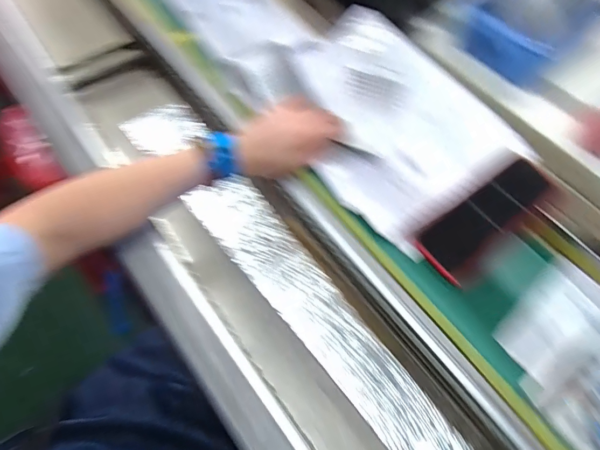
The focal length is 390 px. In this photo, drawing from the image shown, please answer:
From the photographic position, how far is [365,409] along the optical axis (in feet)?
1.459

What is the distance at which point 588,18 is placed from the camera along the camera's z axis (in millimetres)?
507

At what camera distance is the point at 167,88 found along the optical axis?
0.671 meters

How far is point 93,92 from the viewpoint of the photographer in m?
0.634

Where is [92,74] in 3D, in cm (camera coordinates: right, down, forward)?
(-34.0, -24.7, 63.4)

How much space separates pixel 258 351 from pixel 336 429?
0.129 m

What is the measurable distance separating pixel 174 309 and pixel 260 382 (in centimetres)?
10.9

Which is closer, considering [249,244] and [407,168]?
[407,168]

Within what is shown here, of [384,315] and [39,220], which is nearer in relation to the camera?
[39,220]

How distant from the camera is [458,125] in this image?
0.484 meters

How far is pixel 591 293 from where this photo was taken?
41.5 cm

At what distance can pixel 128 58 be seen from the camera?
0.658 m

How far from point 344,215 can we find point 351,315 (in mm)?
138

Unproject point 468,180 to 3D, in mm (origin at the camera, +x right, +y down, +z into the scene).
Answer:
(194, -52, 443)

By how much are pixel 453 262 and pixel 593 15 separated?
39.6 cm

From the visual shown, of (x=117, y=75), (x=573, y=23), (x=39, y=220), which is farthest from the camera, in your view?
(x=117, y=75)

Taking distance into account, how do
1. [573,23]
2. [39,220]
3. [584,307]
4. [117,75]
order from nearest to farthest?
[39,220] → [584,307] → [573,23] → [117,75]

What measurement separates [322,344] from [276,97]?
307 millimetres

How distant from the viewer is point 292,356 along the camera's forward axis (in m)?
0.476

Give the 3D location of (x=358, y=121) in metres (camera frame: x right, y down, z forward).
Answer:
(0.077, -0.137, 0.510)

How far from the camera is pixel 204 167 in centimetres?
40.0

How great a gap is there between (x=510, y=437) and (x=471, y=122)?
34.8cm

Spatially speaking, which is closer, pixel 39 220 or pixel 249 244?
pixel 39 220
